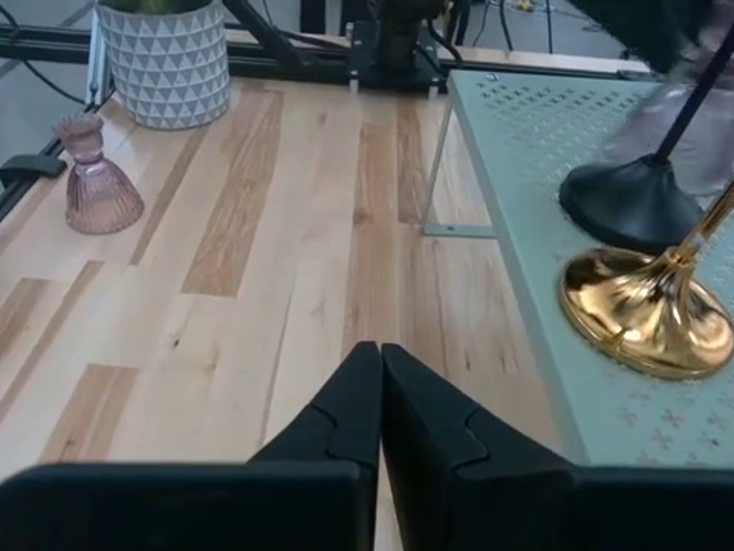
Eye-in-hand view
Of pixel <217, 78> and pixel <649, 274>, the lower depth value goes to pixel <649, 274>.
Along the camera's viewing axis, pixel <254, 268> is 42 cm out.
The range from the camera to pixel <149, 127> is 56 cm.
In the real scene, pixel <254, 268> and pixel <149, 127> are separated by 27 cm, point to point.
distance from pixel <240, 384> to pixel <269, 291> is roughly 9 cm
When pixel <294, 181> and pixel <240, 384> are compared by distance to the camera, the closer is pixel <240, 384>.
